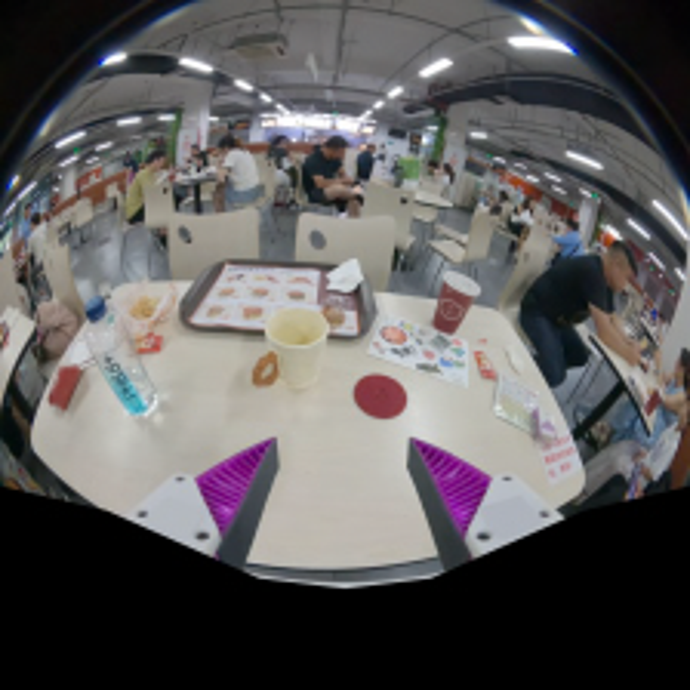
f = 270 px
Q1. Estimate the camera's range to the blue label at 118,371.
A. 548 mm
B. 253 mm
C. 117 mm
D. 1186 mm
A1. B

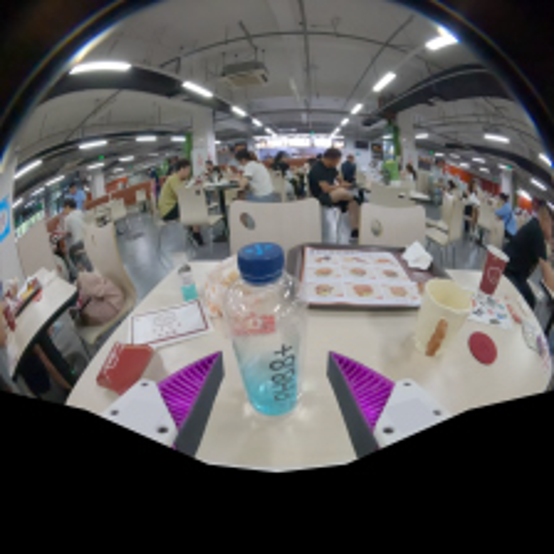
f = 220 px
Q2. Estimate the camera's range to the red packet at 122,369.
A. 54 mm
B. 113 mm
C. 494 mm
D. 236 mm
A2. D

